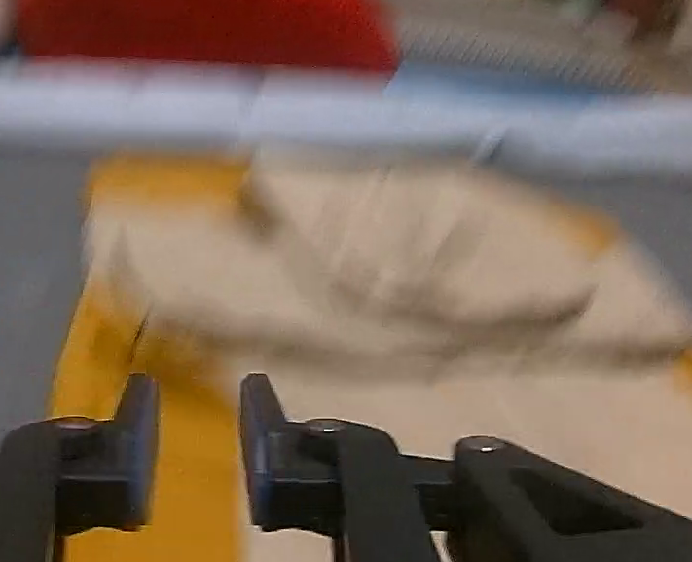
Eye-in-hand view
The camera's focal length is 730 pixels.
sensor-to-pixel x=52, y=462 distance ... 8.8 cm
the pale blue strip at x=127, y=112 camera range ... 89.5 cm
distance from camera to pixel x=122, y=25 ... 99.0 cm
